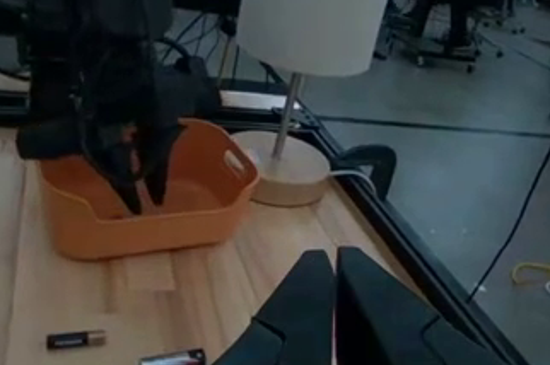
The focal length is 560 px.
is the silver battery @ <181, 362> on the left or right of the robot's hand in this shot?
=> left
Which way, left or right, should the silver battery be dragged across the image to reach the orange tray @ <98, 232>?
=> left
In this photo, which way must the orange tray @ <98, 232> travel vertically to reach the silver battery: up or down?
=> down
